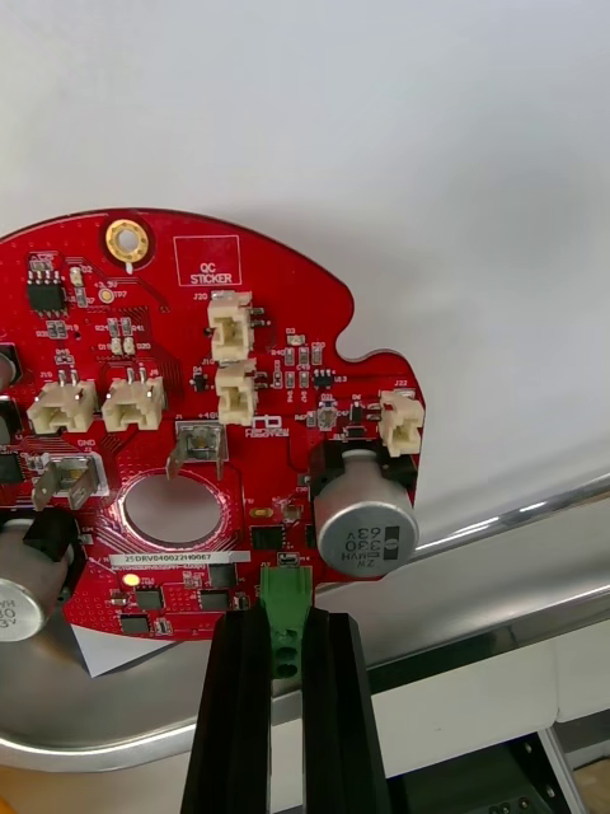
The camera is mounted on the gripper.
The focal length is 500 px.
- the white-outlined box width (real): 0.01 metres
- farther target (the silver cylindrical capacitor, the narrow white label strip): The narrow white label strip
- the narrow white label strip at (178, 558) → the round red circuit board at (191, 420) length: 0.04 metres
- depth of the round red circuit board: 0.10 metres
